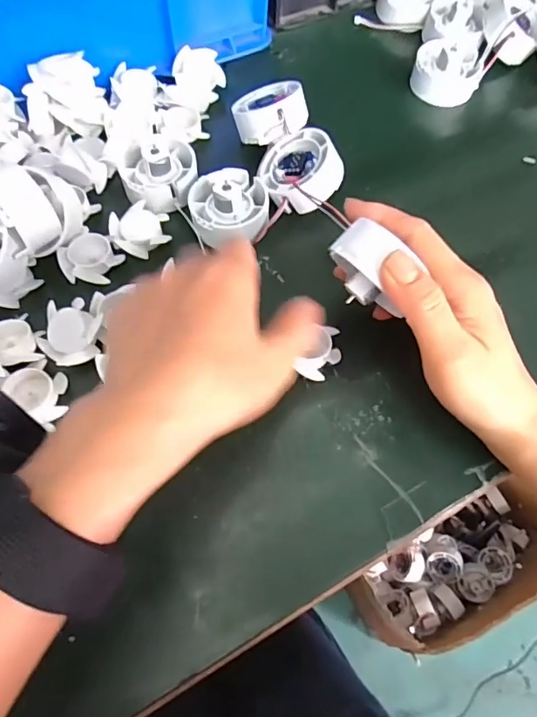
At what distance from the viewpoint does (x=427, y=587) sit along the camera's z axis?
76.0 centimetres

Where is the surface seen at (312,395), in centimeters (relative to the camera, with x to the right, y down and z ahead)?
(2.6, 2.2, 29.0)

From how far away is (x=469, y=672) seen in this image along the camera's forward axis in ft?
2.801

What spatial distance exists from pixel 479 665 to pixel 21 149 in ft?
3.379

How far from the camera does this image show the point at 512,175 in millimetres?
384

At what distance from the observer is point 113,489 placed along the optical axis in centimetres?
16.9

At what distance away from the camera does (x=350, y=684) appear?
49.5 cm

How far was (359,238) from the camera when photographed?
0.247 metres

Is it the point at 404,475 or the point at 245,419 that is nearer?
the point at 245,419

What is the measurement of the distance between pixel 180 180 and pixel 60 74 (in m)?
0.105

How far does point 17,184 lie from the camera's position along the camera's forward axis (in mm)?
277

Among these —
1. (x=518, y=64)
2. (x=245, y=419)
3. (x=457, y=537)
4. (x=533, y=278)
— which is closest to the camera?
(x=245, y=419)

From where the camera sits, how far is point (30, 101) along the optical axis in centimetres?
34.1

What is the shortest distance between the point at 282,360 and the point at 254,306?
2.8 cm

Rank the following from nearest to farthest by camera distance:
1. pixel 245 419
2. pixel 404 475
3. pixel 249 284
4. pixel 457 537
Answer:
1. pixel 245 419
2. pixel 249 284
3. pixel 404 475
4. pixel 457 537

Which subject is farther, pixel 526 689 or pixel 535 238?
pixel 526 689

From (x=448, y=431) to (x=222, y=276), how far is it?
0.543 ft

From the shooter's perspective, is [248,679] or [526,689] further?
[526,689]

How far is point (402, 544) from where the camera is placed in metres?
0.257

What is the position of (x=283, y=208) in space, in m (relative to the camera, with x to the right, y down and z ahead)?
(0.011, -0.105, 0.339)

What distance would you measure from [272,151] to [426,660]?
0.880 m

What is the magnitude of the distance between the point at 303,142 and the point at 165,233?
0.117 m

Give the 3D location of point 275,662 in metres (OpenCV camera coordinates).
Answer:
(0.007, 0.306, 0.487)
